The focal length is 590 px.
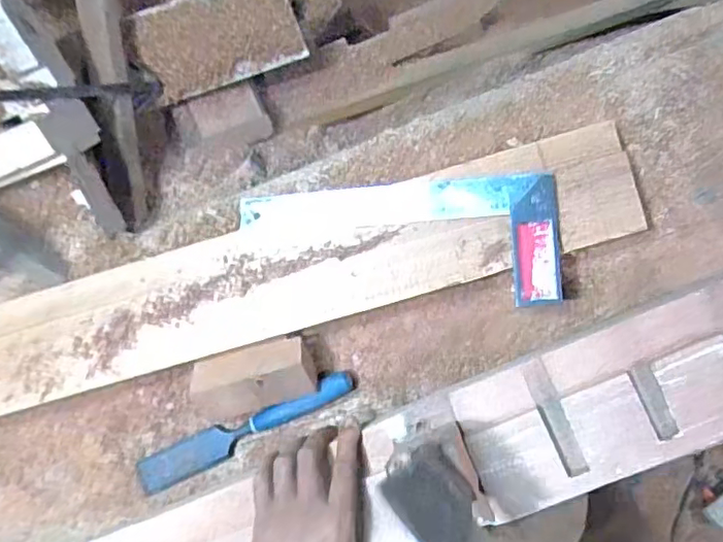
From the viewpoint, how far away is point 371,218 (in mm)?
566

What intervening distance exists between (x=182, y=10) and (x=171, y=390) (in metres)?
0.436

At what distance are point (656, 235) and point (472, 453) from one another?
0.928 feet

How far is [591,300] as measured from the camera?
1.865 feet

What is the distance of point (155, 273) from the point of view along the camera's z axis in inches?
23.76

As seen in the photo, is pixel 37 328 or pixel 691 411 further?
pixel 37 328

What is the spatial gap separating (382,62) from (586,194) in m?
0.399

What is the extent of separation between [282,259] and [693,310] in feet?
1.197

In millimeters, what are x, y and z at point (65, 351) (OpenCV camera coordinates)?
(-290, 80, 605)

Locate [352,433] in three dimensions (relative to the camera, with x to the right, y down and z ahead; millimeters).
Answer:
(-7, 138, 499)

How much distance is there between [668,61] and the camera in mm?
560

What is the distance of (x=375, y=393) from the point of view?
0.603 metres

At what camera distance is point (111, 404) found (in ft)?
2.126

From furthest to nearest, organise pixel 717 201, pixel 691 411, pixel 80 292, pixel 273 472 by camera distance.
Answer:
1. pixel 80 292
2. pixel 717 201
3. pixel 273 472
4. pixel 691 411

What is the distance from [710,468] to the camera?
1086 millimetres

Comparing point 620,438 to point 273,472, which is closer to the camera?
point 620,438

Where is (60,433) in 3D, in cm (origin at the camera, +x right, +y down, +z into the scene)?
(-32.0, 17.4, 65.6)

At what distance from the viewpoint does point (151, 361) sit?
0.594 m

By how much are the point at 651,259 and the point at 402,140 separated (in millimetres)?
276

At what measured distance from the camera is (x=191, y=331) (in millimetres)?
585

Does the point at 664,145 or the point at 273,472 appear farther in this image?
the point at 664,145

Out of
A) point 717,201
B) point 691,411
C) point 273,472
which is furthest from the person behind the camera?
point 717,201

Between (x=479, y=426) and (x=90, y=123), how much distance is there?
0.522 metres
